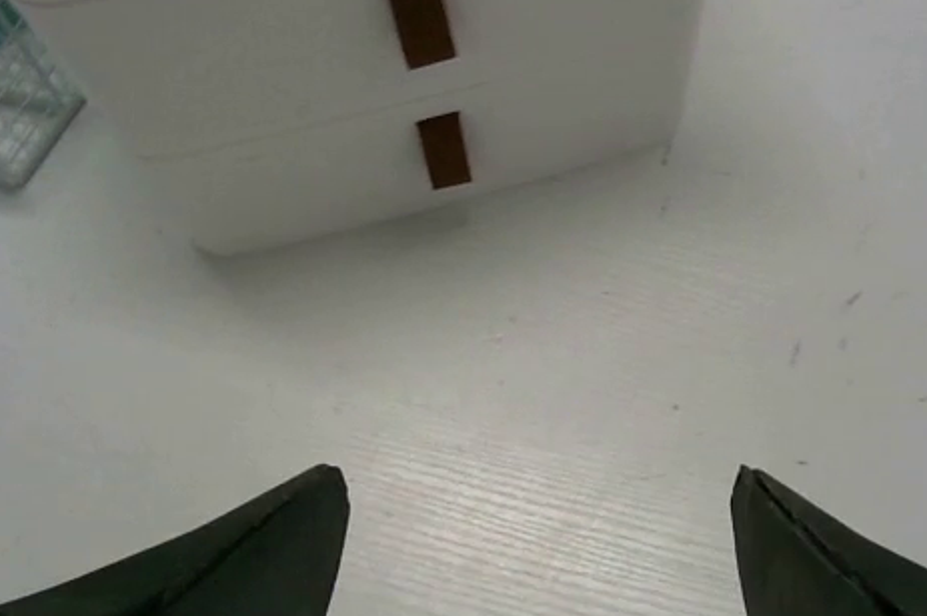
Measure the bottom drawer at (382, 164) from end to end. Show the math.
Real size ~ 24.8 cm
Edges: (178, 210), (680, 98)
Size in pixels = sqrt((680 - 178)**2 + (210 - 98)**2) = 514 px
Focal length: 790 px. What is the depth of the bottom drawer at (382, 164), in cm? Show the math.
Distance from the camera = focal length * real size / size in pixels = 790 * 24.8 / 514 = 38.1 cm
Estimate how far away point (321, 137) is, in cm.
34.1
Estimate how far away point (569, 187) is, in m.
0.41
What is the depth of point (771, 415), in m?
0.36
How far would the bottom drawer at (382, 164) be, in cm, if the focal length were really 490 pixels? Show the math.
Distance from the camera = focal length * real size / size in pixels = 490 * 24.8 / 514 = 23.6 cm
